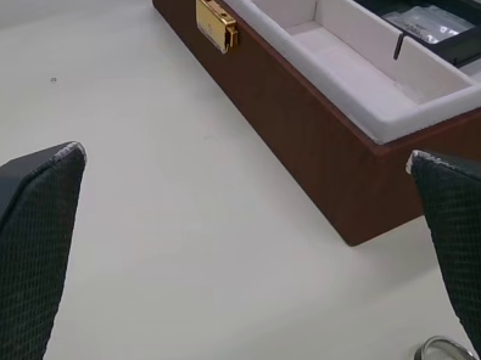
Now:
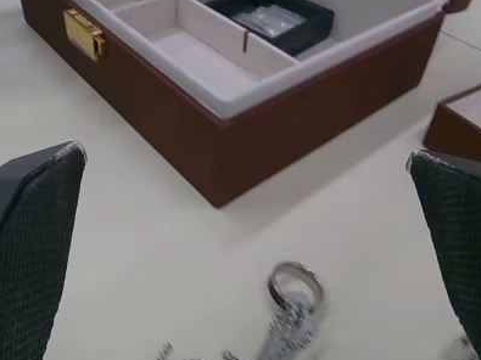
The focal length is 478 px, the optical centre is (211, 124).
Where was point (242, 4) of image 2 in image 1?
[394, 2]
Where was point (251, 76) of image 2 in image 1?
[402, 88]
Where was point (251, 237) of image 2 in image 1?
[392, 292]
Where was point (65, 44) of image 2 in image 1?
[193, 33]
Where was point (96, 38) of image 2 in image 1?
[229, 28]
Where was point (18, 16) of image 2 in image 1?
[147, 0]
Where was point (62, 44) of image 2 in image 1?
[190, 33]
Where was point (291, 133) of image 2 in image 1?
hidden
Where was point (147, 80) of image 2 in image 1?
[284, 83]
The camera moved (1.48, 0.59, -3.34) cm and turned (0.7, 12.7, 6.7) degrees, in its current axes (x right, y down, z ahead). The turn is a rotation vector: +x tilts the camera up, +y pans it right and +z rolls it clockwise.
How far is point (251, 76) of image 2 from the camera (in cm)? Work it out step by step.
Match in image 1: (402, 88)
Lens distortion: small
Without the rotation = (402, 88) rotated by (-0.7, -12.7, -6.7) degrees = (283, 81)
Disparity in x = 283 − 251 = 32 px
Pixels from centre = 283 − 211 = 72 px
Depth = (focal length × move right − pixels from centre × move ahead) / disparity = (478 × 1.48 − 72 × (-3.34)) / 32 = (707.44 − (-240.48)) / 32 = 947.92 / 32 = 29.6 cm
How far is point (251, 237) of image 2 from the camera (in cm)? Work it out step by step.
Match in image 1: (392, 292)
Lens distortion: small
Without the rotation = (392, 292) rotated by (-0.7, -12.7, -6.7) degrees = (296, 273)
Disparity in x = 296 − 251 = 45 px
Pixels from centre = 296 − 211 = 85 px
Depth = (focal length × move right − pixels from centre × move ahead) / disparity = (478 × 1.48 − 85 × (-3.34)) / 45 = (707.44 − (-283.9)) / 45 = 991.34 / 45 = 22.0 cm
